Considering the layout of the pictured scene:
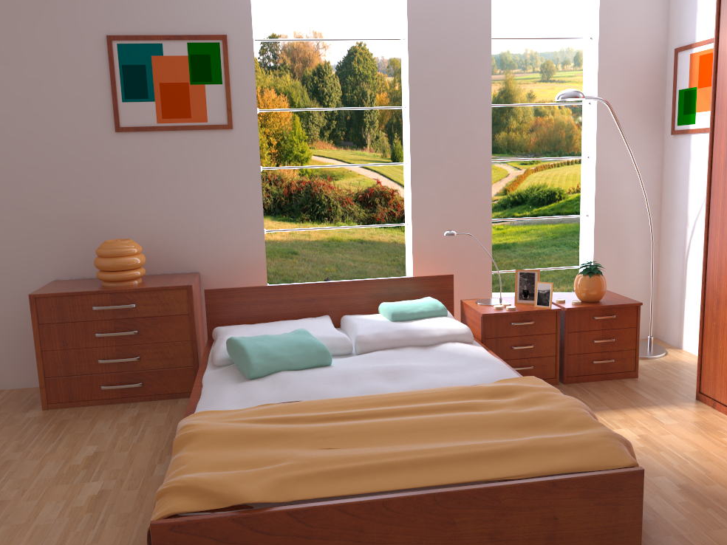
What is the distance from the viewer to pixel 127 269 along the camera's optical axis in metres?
3.48

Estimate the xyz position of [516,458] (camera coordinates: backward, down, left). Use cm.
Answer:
(-201, 57, -47)

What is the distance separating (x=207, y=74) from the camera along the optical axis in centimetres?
368

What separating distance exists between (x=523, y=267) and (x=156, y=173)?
143 inches

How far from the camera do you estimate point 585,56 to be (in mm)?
4169

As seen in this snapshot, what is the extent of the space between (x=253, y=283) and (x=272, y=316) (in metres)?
0.31

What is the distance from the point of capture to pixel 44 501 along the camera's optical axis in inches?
98.1

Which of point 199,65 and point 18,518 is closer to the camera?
point 18,518

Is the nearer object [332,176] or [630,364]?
[630,364]

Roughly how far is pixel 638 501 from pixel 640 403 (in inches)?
54.9

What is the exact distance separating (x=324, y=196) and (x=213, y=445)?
403cm

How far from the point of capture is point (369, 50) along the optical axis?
229 inches

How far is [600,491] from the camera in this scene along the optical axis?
194 centimetres

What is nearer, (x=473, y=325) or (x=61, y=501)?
(x=61, y=501)

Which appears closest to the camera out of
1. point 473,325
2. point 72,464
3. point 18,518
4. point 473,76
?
point 18,518

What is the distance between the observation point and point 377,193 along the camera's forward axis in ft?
19.8

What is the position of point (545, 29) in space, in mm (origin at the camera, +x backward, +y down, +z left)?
(-5747, -2133, -1601)

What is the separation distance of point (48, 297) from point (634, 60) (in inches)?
144

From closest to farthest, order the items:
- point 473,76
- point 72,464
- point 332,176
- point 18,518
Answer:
point 18,518 → point 72,464 → point 473,76 → point 332,176

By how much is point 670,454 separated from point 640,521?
83 cm

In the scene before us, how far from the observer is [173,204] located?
3768 mm

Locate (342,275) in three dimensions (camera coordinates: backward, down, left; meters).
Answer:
(-6.13, 0.02, 0.20)

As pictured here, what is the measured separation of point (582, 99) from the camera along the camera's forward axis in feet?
12.0
